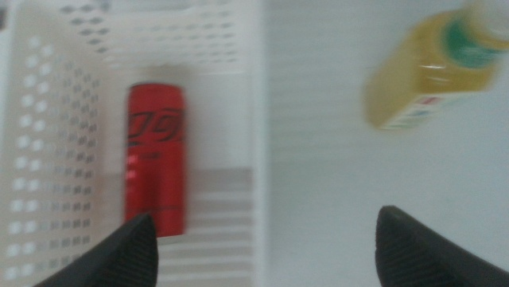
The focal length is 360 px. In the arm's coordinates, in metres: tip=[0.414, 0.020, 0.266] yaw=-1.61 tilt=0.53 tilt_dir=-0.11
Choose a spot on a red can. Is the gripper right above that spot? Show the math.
Red can: at (155, 155)
Spot straight below the gripper: (254, 215)
Gap right in the picture ≈ -0.081 m
Gap up in the picture ≈ 0.053 m
Picture right, in the arm's axes = (cos(yaw), sin(yaw)) = (cos(-1.61), sin(-1.61)) = (-0.039, -0.999)
Picture up, in the arm's axes = (-sin(yaw), cos(yaw)) = (0.999, -0.039)
Move = gap right · picture right + gap up · picture up = -0.081 · (-0.039, -0.999) + 0.053 · (0.999, -0.039) = (0.056, 0.079) m
Goal = tip + move = (0.414, 0.020) + (0.056, 0.079) = (0.470, 0.099) m
Length of the move = √(0.056² + 0.079²) = 0.097 m
Lined up (within 0.02 m)? 0.097 ≥ 0.02, so no
